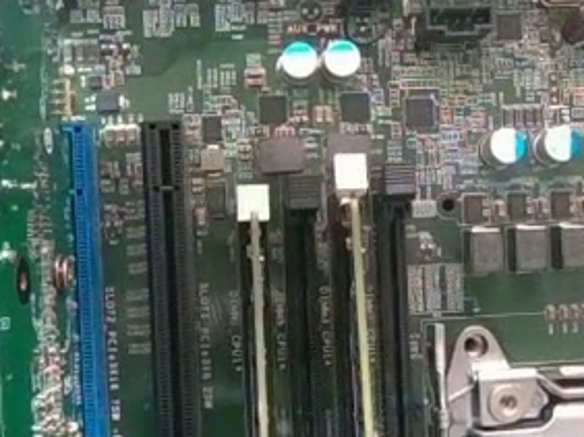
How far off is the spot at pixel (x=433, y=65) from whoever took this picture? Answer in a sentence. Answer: In this image, the depth of the spot at pixel (x=433, y=65) is roughly 7.4 in.
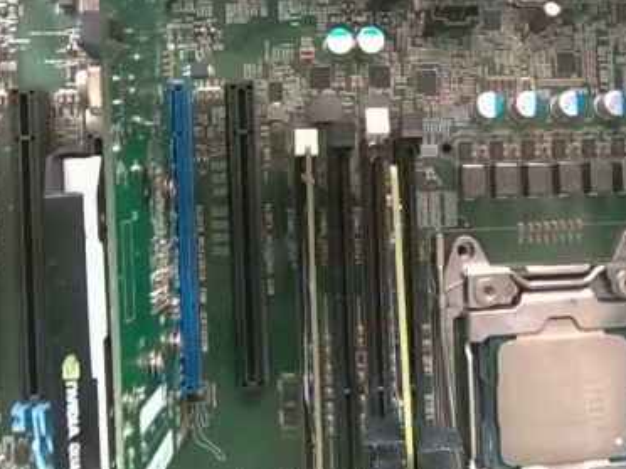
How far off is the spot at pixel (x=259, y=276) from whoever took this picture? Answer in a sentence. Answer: In this image, the depth of the spot at pixel (x=259, y=276) is roughly 7.9 in.
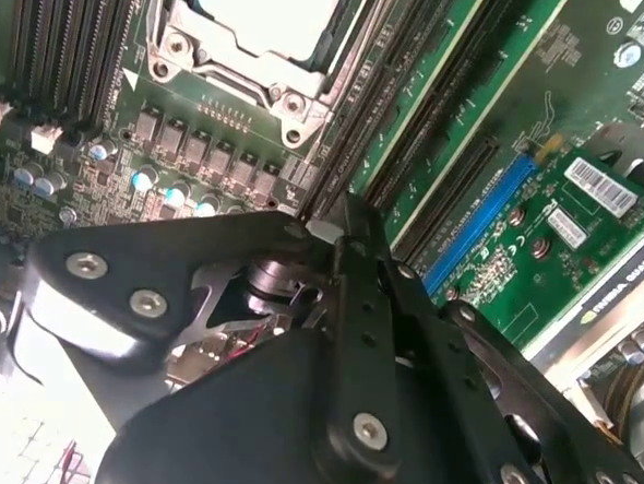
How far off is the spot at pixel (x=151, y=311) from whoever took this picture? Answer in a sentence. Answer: In this image, the depth of the spot at pixel (x=151, y=311) is roughly 2.9 in.
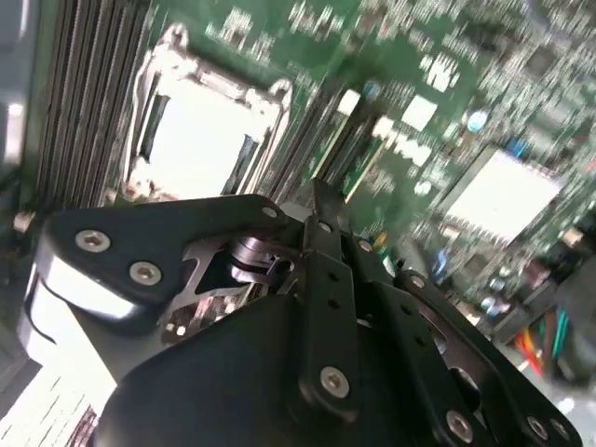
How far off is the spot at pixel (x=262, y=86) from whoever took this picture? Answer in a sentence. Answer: In this image, the depth of the spot at pixel (x=262, y=86) is roughly 7.3 in.
